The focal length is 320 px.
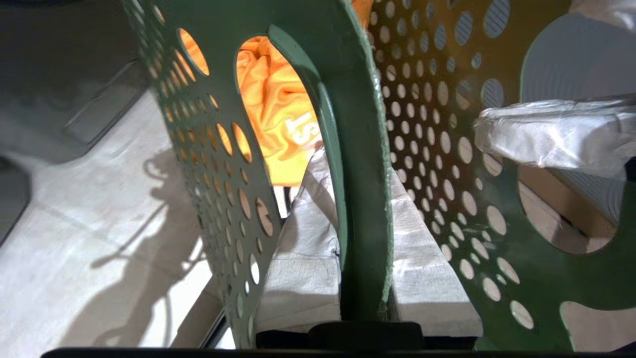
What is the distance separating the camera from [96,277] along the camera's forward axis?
625 mm

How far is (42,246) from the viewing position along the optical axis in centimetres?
60.6

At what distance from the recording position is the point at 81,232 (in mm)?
630

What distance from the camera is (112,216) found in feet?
2.140

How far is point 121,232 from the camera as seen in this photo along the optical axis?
0.652m

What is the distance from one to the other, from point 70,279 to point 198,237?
23.9 cm

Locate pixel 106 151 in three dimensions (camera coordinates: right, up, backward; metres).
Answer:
(-0.443, 0.069, -0.669)

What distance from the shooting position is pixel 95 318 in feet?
2.013

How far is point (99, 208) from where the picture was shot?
2.122ft

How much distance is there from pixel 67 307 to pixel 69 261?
3.34 inches

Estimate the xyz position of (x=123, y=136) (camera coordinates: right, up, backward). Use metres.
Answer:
(-0.415, 0.101, -0.684)

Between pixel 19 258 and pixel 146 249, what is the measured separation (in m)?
0.211

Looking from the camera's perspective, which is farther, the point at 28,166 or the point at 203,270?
the point at 203,270

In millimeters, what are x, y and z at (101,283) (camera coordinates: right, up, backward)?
(-425, -193, -627)

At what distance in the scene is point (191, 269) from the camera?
68.3cm

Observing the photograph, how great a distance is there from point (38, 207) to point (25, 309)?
186 millimetres

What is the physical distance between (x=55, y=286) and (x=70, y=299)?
0.120 feet

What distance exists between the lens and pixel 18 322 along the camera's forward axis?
0.576m

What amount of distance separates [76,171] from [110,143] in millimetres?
83
